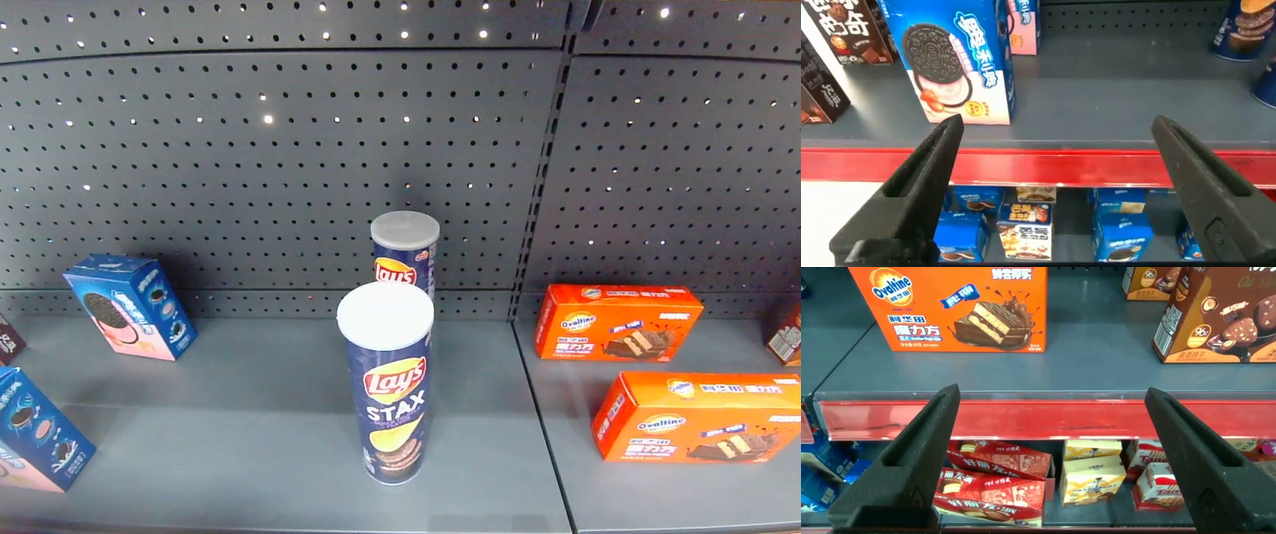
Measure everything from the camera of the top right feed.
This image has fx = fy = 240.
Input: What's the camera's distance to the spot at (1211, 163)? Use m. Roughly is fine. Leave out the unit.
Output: 0.09
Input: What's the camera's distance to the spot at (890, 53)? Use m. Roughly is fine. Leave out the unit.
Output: 0.39
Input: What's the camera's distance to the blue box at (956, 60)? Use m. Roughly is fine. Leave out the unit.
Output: 0.22
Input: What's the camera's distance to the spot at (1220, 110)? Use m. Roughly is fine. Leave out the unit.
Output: 0.30
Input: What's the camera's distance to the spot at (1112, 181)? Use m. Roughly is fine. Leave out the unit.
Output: 0.26
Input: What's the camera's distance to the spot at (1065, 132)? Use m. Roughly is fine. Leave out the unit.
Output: 0.27
